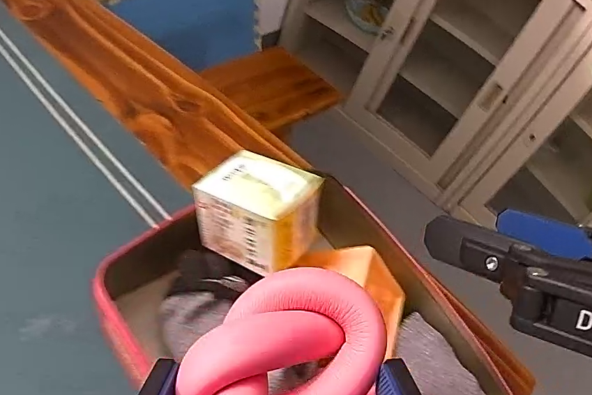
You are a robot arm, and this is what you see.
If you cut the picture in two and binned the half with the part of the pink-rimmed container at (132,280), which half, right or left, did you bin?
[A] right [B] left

B

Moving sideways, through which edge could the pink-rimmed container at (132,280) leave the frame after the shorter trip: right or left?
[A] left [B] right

A

